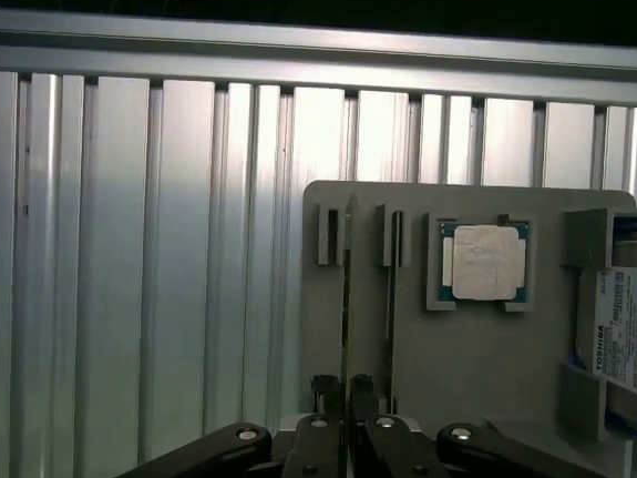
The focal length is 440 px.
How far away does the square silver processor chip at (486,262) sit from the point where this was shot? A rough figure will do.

10 inches.

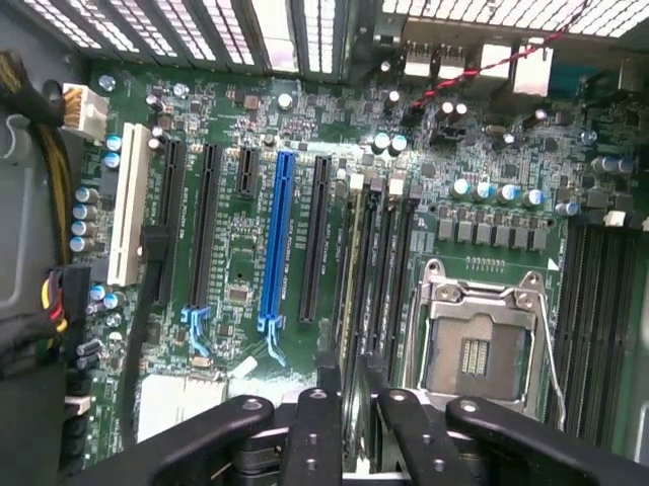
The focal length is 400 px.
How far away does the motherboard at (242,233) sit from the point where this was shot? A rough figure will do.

9 inches.

